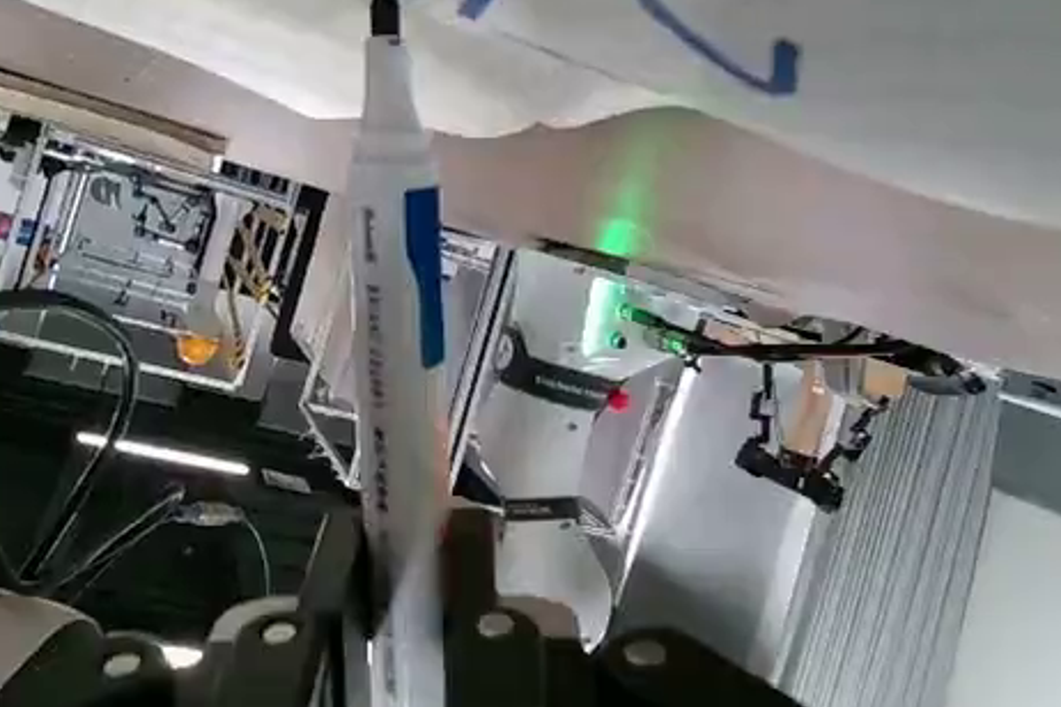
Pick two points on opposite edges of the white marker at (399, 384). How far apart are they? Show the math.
Real size ≈ 1.3 cm
Edges: (357, 385), (442, 383)
Size in pixels = √((442 - 357)² + (385 - 383)²) = 85 px
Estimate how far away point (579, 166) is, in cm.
31.0
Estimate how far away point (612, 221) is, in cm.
47.4
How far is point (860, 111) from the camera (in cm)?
11.1
